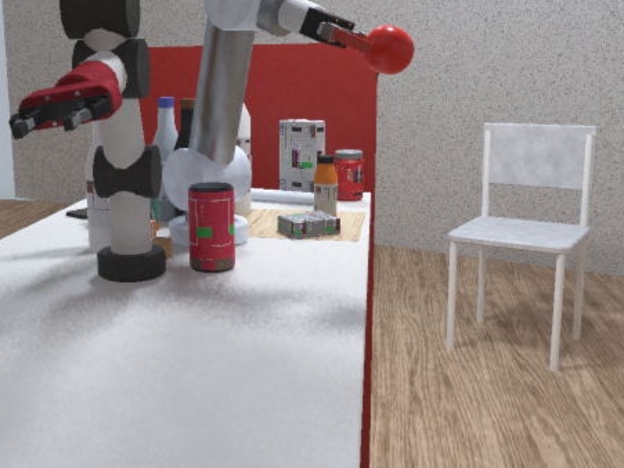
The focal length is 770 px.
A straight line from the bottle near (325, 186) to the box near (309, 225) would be 0.13 meters long.
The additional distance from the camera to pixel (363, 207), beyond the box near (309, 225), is 0.28 meters.
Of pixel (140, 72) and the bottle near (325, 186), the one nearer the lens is pixel (140, 72).
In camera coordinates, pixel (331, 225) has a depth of 1.33 meters.
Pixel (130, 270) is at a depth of 1.03 meters.
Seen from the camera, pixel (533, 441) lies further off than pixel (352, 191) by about 0.76 meters.
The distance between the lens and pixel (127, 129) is 0.98 meters.
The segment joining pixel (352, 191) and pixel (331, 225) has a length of 0.32 meters.
